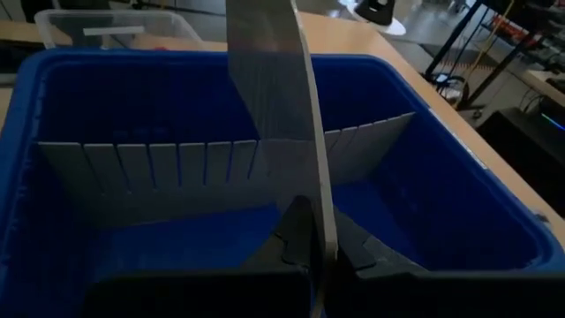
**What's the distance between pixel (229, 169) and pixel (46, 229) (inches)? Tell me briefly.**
Close to 8.1 inches.

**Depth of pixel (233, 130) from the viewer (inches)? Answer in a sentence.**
It's about 19.0 inches away.

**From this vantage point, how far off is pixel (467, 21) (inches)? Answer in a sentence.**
I'd estimate 92.6 inches.

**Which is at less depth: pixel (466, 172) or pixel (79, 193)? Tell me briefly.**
pixel (79, 193)

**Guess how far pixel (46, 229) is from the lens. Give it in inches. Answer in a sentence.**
I'd estimate 11.1 inches.

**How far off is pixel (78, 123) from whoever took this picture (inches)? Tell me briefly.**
Approximately 15.1 inches.

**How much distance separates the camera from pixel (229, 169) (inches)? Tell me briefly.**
Maybe 15.6 inches.

